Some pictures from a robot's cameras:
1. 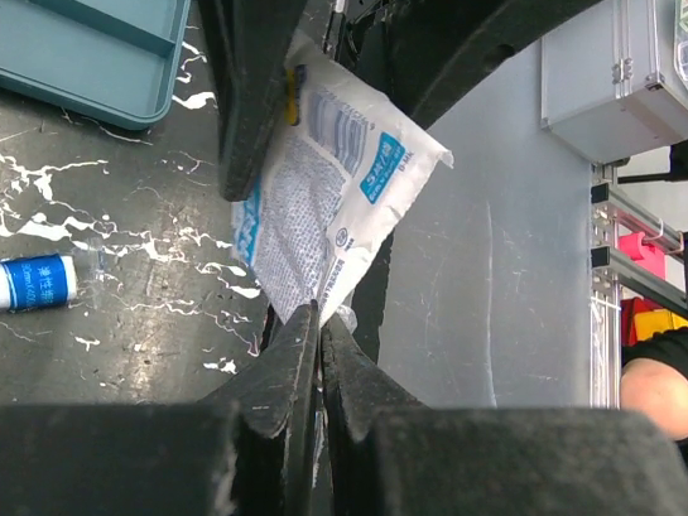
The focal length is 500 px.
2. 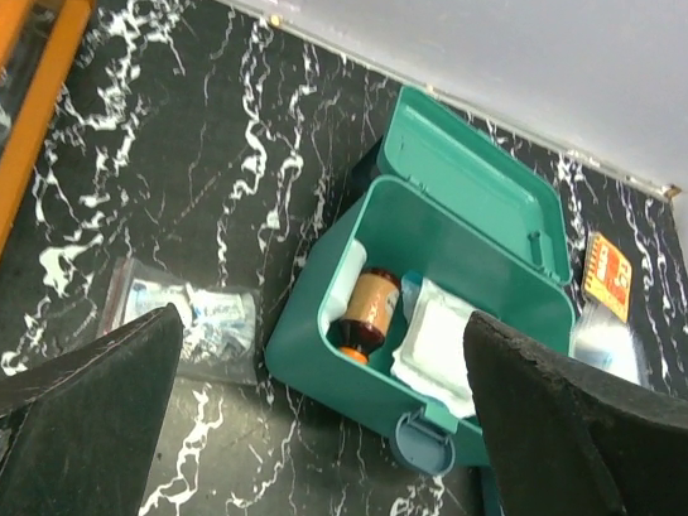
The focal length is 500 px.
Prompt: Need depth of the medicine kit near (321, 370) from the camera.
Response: 0.343 meters.

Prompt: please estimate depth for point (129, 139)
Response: 0.432 meters.

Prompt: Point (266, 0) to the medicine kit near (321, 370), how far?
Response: 0.451 meters.

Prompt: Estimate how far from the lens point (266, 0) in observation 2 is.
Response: 0.575 meters.

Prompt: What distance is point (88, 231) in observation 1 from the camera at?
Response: 0.349 meters.

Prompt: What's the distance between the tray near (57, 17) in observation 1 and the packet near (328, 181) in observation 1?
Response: 0.348 meters.

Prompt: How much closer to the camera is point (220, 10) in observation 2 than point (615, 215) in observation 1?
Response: 0.237 meters.

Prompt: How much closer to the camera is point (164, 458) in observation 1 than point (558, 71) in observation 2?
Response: 0.632 meters.

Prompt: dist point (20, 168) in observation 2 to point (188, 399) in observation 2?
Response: 0.214 meters.

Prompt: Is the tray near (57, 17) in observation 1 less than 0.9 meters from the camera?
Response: Yes.

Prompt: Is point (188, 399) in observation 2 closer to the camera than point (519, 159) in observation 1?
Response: Yes.

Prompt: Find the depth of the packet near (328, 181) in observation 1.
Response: 0.133 meters.

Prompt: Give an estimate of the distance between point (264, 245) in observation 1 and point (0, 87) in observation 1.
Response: 0.292 meters.

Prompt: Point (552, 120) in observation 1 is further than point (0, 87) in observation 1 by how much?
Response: 0.387 meters.

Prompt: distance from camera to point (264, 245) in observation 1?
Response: 0.163 meters.

